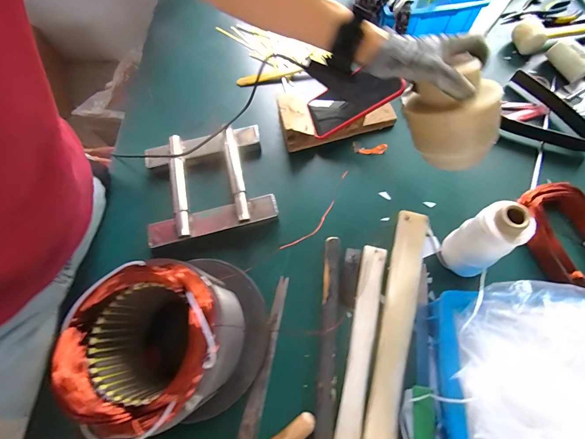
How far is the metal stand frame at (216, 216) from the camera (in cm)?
53.1
